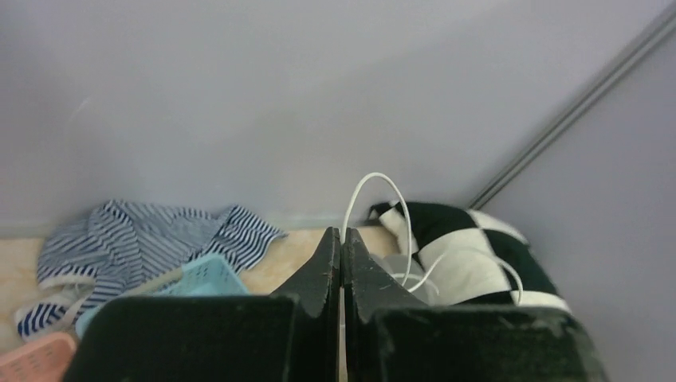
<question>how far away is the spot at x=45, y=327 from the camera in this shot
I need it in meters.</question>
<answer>0.470 m</answer>
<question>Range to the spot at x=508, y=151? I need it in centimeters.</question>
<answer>91.7 cm</answer>
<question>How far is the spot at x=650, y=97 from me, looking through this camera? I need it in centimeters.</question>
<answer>71.0 cm</answer>
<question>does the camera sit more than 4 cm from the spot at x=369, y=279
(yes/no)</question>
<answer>Yes</answer>
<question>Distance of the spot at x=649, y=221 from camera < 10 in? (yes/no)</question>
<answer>No</answer>
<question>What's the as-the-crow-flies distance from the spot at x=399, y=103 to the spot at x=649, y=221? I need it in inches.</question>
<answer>22.6 in</answer>
